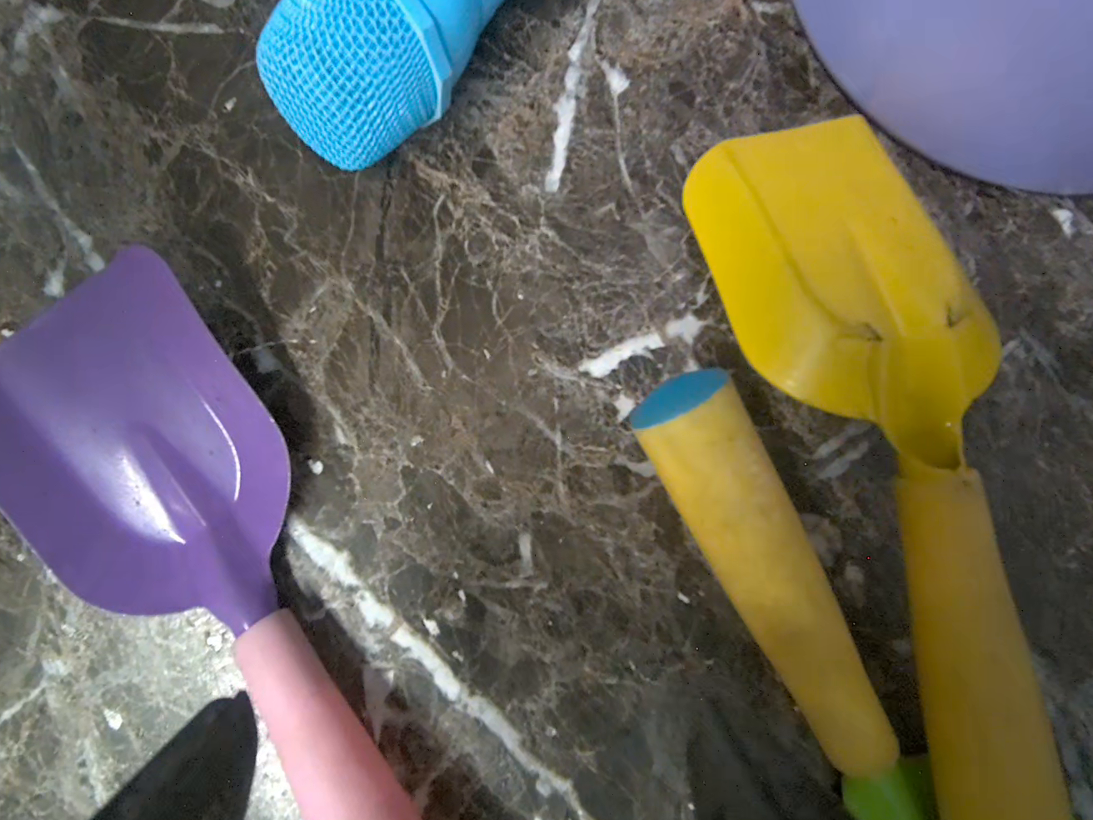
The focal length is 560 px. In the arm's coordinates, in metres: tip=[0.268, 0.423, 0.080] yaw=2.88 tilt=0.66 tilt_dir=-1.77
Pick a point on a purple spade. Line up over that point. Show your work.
Purple spade: at (108, 429)
Going straight down, the gripper lands at: (479, 640)
Error right in the picture ≈ -0.104 m
Error up in the picture ≈ 0.054 m
Picture right, in the arm's axes = (cos(yaw), sin(yaw)) = (cos(2.88), sin(2.88)) = (-0.966, 0.259)
Picture up, in the arm's axes = (-sin(yaw), cos(yaw)) = (-0.259, -0.966)
Move = error right × picture right + error up × picture up = -0.104 × (-0.966, 0.259) + 0.054 × (-0.259, -0.966) = (0.086, -0.079) m
Target = tip + move = (0.268, 0.423) + (0.086, -0.079) = (0.354, 0.344) m
Distance to move = √(0.086² + (-0.079)²) = 0.117 m
Lined up already (within 0.02 m)? 0.117 ≥ 0.02, so no
